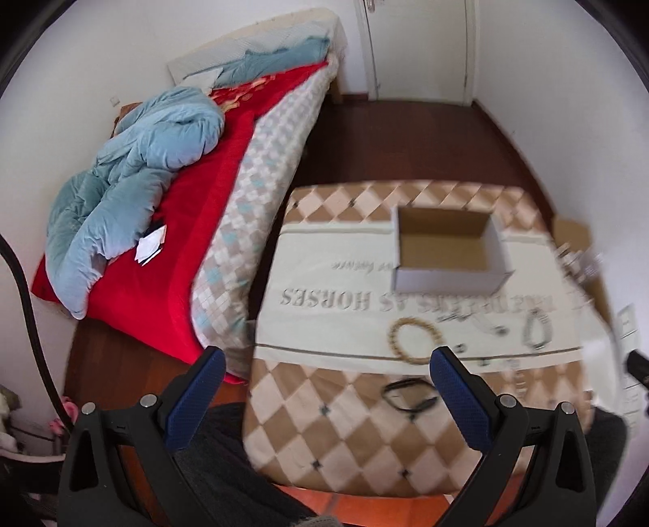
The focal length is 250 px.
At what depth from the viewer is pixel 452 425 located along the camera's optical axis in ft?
0.861

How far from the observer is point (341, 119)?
1.609m

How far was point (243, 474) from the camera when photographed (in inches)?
9.81

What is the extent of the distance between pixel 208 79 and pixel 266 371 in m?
2.196

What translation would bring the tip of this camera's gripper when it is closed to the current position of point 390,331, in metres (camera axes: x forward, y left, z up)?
(0.220, -0.094, -0.048)

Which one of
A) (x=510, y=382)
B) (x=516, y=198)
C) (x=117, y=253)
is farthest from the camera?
(x=117, y=253)

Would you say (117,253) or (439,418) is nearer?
(439,418)

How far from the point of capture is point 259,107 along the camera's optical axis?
82.0 centimetres

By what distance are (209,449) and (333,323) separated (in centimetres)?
27.3

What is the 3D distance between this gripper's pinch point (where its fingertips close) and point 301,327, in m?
0.255

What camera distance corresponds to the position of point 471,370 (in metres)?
0.294

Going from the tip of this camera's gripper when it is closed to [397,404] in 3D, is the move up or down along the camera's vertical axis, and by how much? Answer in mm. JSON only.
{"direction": "down", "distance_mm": 140}

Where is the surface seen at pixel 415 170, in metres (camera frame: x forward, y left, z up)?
(1.176, -0.468, 0.553)

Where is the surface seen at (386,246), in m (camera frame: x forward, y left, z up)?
(0.426, -0.105, 0.050)

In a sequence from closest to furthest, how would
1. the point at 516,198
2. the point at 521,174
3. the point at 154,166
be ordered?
the point at 516,198, the point at 154,166, the point at 521,174

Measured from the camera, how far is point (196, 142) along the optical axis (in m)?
0.562

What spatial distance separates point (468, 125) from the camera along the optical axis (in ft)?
4.520

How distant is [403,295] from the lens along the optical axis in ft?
1.230

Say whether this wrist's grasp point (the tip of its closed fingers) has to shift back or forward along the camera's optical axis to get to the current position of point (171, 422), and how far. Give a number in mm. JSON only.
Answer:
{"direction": "back", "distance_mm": 72}

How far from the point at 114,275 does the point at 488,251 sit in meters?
0.821

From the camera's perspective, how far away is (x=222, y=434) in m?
0.298

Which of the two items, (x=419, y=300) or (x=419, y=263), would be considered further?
(x=419, y=263)

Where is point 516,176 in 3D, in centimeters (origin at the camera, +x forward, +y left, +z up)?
(105.4, -110.8, 57.2)

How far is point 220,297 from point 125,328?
447mm

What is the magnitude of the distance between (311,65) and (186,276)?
1.507m

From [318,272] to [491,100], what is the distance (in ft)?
6.624

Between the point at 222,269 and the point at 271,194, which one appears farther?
the point at 271,194
